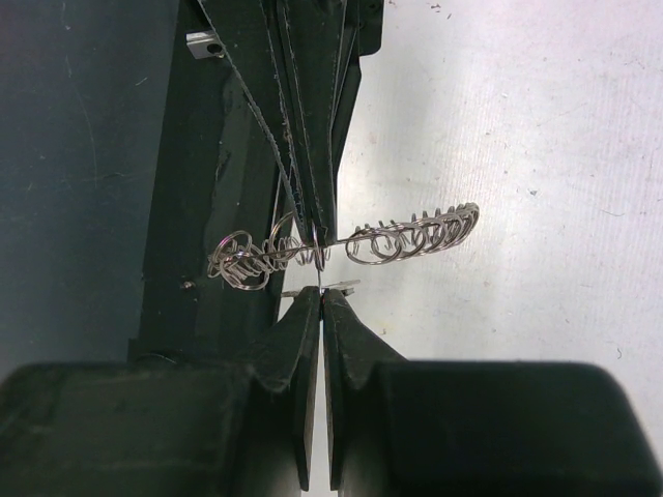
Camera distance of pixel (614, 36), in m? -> Roughly 0.361 m.
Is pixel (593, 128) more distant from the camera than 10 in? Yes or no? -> Yes.
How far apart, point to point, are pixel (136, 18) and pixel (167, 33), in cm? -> Roughly 4.3 cm.
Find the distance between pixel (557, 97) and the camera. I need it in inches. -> Roughly 14.5 in.
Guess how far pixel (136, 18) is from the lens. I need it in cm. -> Roughly 44.4 cm.
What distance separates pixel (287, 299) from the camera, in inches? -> Roughly 16.4 in.
